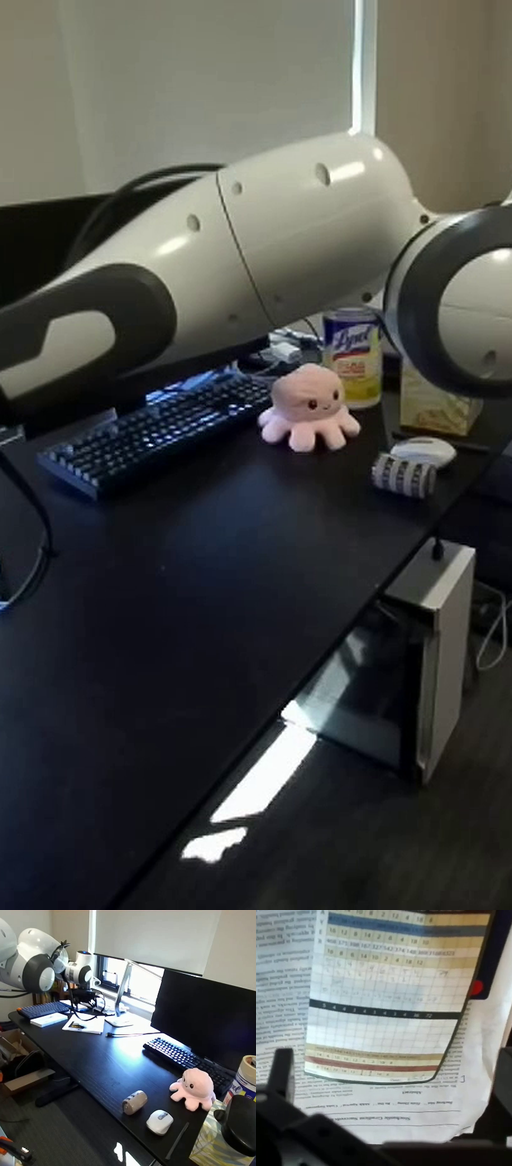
Depth-wise, the card near (391, 989) or the spot at pixel (331, 1164): which comes first?
the spot at pixel (331, 1164)
From this vantage point, how far off is the spot at pixel (455, 1034)?
265 mm
Camera-to-spot at pixel (393, 1101) range?
315 mm
in the picture how much farther away the spot at pixel (305, 1086) is than the spot at pixel (454, 922)
78 mm
What is the distance between the camera and the spot at pixel (415, 1151)?
99 mm
How far from the camera would you say the spot at pixel (511, 955) is?
240 mm
Calculate the distance from the spot at pixel (511, 955) to the card near (391, 989).
75 mm
